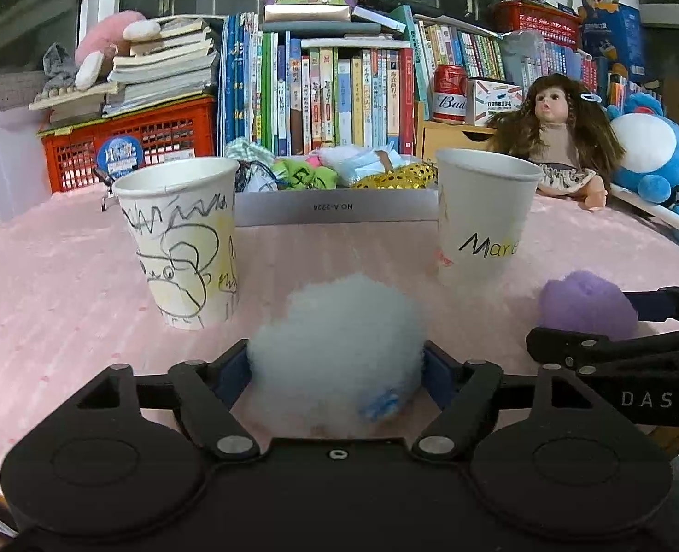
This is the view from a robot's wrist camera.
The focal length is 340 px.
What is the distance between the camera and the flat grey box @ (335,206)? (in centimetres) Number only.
32.7
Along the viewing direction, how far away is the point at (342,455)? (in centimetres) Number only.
6.0
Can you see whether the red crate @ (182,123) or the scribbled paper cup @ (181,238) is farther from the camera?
red crate
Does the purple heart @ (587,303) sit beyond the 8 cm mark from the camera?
Yes.
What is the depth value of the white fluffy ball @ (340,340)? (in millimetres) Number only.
125
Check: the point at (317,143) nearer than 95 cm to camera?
Yes.
